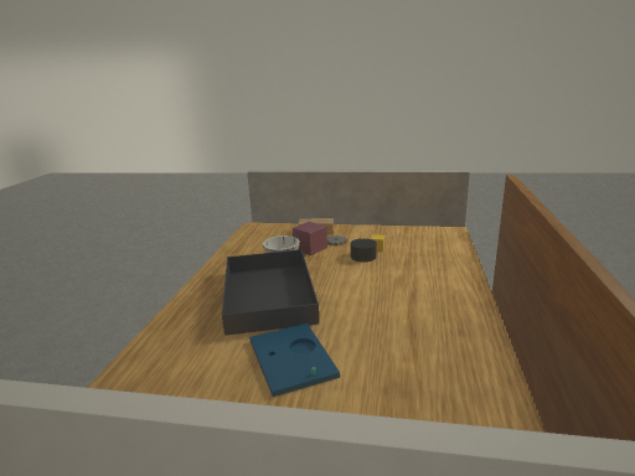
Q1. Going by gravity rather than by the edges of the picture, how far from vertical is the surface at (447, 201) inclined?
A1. 0°

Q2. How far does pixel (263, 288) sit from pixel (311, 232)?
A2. 19.7cm

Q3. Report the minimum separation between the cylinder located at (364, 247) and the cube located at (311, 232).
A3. 7.1cm

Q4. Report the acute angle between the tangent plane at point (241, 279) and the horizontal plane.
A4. 0°

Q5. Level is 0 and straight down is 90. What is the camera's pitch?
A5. 22°

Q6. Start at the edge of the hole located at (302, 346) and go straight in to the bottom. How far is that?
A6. 0.8cm

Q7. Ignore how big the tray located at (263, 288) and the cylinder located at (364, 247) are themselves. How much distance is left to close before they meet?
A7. 11.4cm

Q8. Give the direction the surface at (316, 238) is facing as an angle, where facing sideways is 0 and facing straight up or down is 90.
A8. 1°

